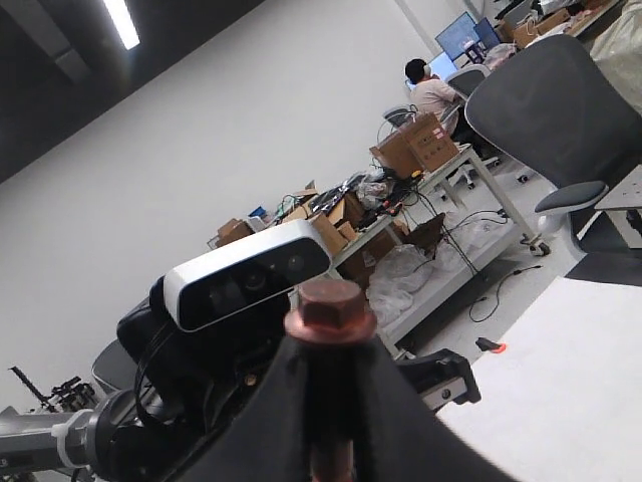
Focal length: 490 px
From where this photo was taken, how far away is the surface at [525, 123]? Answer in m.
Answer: 1.57m
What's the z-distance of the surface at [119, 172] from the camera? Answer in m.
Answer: 3.32m
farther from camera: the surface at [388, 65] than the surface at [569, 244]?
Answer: Yes
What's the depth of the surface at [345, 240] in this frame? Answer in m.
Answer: 2.46m
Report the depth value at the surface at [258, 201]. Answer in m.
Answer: 3.50m
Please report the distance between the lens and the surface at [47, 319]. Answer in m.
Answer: 3.15m
